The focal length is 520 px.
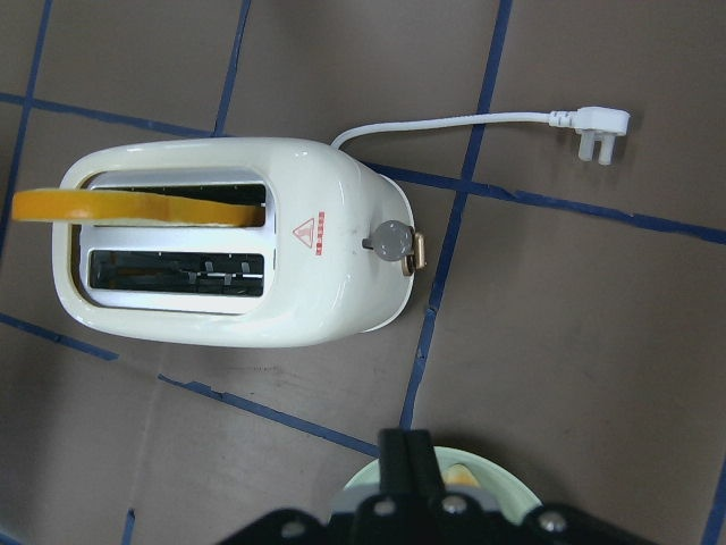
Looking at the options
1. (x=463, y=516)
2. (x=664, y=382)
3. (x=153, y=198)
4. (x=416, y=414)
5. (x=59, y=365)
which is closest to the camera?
(x=463, y=516)

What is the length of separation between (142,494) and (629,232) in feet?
1.654

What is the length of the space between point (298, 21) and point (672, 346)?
408 mm

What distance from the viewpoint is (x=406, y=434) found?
0.152 meters

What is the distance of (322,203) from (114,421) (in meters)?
0.386

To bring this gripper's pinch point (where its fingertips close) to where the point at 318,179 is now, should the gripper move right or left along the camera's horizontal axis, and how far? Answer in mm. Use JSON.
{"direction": "left", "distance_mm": 40}

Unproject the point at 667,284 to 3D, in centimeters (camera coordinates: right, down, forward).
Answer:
(21.6, 1.1, 37.9)

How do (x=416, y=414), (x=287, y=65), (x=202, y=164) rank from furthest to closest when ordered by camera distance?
1. (x=287, y=65)
2. (x=416, y=414)
3. (x=202, y=164)

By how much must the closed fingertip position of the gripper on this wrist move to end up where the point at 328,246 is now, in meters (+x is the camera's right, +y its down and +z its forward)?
(-0.034, -0.072, 0.127)

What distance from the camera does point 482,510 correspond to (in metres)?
0.114

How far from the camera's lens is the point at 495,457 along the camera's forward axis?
16.34 inches

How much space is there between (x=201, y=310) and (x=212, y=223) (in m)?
0.057

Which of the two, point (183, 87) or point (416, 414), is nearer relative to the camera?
point (416, 414)

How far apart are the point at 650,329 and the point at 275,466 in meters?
0.333

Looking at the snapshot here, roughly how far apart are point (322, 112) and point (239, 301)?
0.221 m

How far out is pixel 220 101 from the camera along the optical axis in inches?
19.47

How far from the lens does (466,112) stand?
425 mm

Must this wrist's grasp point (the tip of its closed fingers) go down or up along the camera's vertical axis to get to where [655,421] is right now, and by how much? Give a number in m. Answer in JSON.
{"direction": "down", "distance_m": 0.051}

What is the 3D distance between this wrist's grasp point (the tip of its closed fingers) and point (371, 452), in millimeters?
303

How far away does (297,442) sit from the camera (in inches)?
18.40

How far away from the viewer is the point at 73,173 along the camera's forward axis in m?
0.336

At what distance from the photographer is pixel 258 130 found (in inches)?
18.98

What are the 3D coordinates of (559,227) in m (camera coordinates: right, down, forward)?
(0.146, -0.032, 0.402)

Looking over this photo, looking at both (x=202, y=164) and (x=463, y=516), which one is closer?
(x=463, y=516)

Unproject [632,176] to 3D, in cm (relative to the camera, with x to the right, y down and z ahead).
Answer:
(19.4, -6.8, 38.7)

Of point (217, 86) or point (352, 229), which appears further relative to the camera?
point (217, 86)

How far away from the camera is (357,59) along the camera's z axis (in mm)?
453
